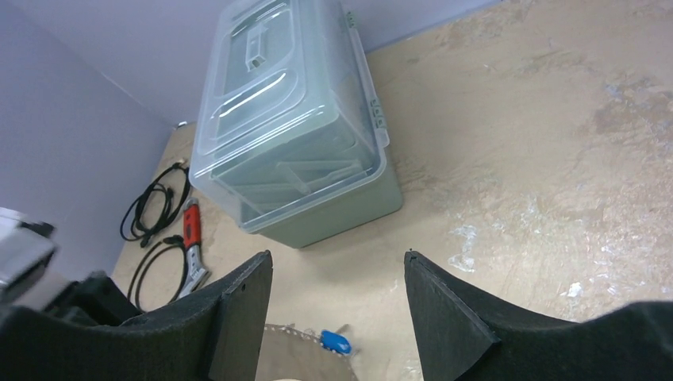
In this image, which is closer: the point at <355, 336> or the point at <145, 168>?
The point at <355, 336>, I think.
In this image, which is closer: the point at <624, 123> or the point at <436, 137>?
The point at <624, 123>, I think.
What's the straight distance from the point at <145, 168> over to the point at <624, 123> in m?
I'd say 0.997 metres.
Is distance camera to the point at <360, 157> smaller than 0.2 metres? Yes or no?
No
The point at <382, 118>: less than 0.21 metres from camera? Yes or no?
No
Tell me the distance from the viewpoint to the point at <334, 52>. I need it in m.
0.407 metres, roughly.
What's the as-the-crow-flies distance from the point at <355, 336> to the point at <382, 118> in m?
About 0.269 metres, straight-line.
